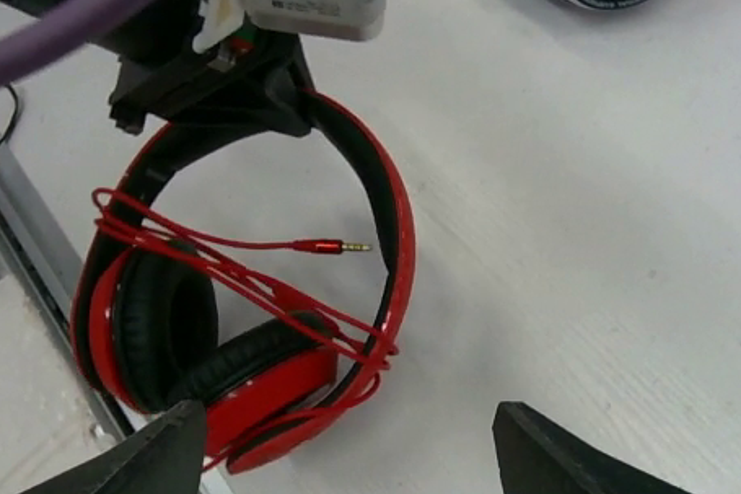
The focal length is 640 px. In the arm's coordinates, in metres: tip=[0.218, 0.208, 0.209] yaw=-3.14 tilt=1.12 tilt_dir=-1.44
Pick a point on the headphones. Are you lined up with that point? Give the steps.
Headphones: at (145, 321)
Going straight down, the gripper lands at: (459, 441)
Offset right in the picture ≈ -0.128 m
Offset up in the picture ≈ 0.051 m
Picture right, in the arm's axes = (cos(yaw), sin(yaw)) = (cos(-3.14), sin(-3.14)) = (-1.000, -0.002)
Picture up, in the arm's axes = (-sin(yaw), cos(yaw)) = (0.002, -1.000)
Move = offset right × picture right + offset up × picture up = -0.128 × (-1.000, -0.002) + 0.051 × (0.002, -1.000) = (0.128, -0.051) m
Target = tip + move = (0.218, 0.208) + (0.128, -0.051) = (0.346, 0.157) m
Distance to move = √(0.128² + (-0.051)²) = 0.138 m
Lined up (within 0.02 m)? 0.138 ≥ 0.02, so no
